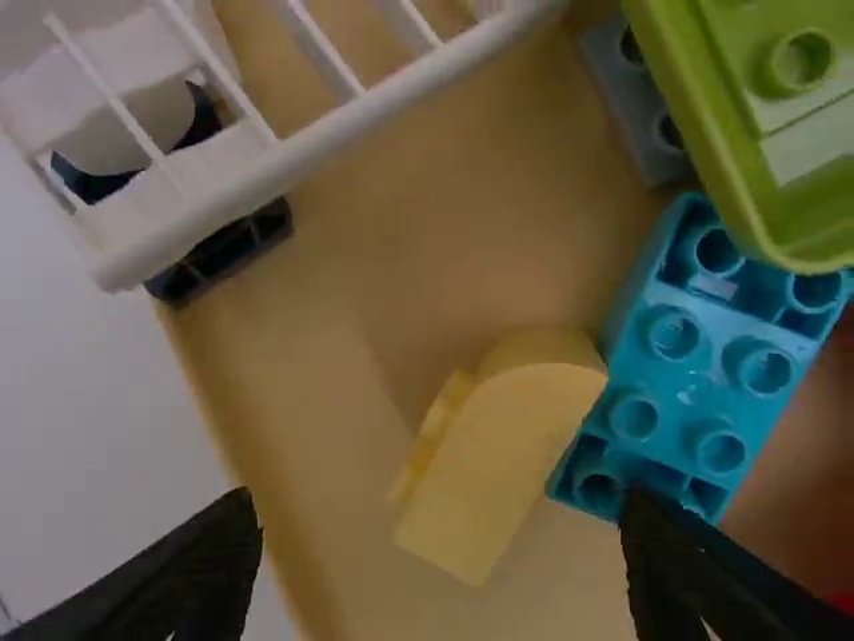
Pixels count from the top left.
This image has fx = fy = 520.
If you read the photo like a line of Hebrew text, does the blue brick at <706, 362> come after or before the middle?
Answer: before
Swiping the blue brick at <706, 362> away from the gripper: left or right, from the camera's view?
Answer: right
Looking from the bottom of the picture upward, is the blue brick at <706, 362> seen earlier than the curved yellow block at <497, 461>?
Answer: no
